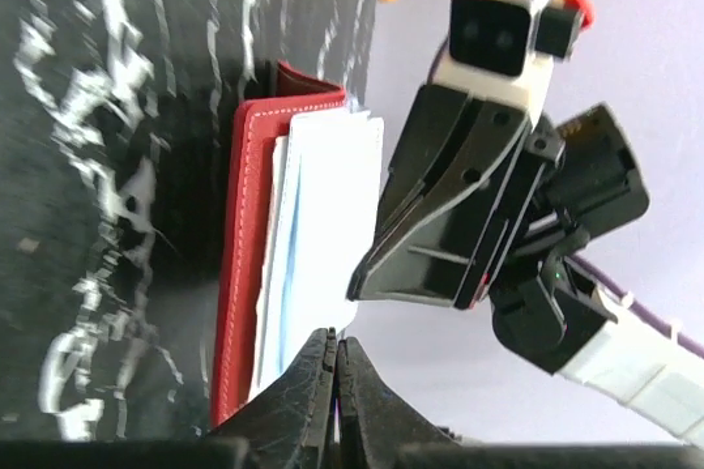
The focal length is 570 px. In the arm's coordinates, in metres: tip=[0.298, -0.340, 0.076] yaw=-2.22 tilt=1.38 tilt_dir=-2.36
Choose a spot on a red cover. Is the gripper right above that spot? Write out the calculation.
Red cover: pixel (229, 370)
Going straight down, the gripper lands at: (104, 304)
Gap right in the picture ≈ -0.004 m
Gap up in the picture ≈ -0.023 m
Picture right, in the arm's axes = (cos(yaw), sin(yaw)) = (cos(-2.22), sin(-2.22)) = (-0.605, -0.797)
Picture up, in the arm's axes = (-sin(yaw), cos(yaw)) = (0.797, -0.605)
Move = gap right × picture right + gap up × picture up = -0.004 × (-0.605, -0.797) + (-0.023) × (0.797, -0.605) = (-0.016, 0.017) m
Goal = tip + move = (0.298, -0.340) + (-0.016, 0.017) = (0.282, -0.323) m
Length of the move = √((-0.016)² + 0.017²) = 0.023 m
Lined up (within 0.02 m)? 0.023 ≥ 0.02, so no
